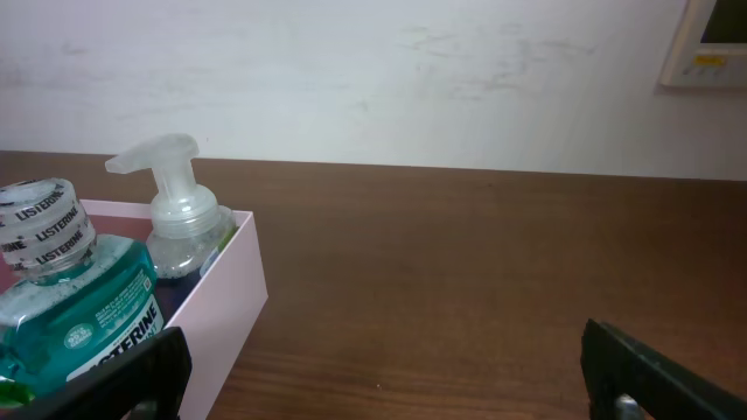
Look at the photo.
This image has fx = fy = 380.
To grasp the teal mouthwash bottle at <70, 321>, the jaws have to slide left.
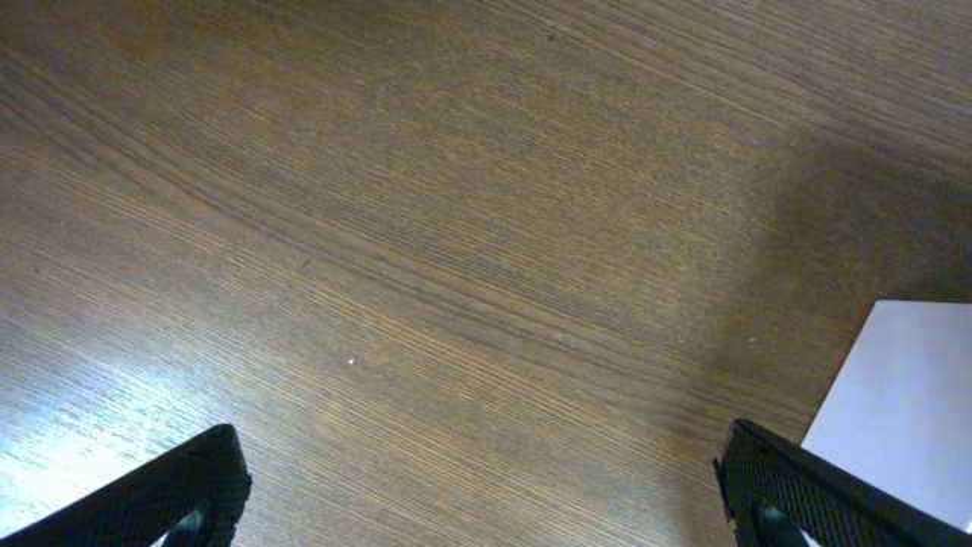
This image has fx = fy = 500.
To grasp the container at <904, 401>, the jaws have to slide right.
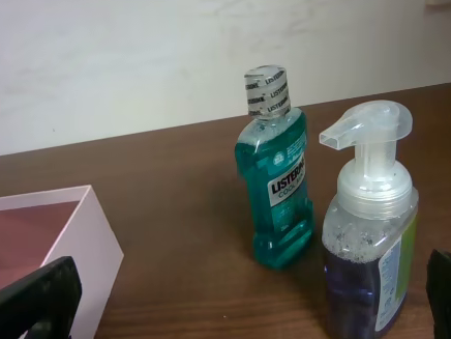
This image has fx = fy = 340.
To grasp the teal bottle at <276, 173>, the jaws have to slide right.
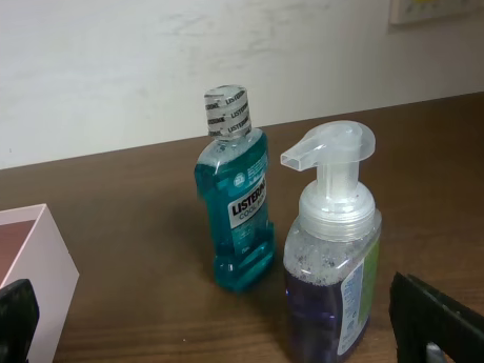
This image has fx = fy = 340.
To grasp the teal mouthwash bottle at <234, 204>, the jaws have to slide right.
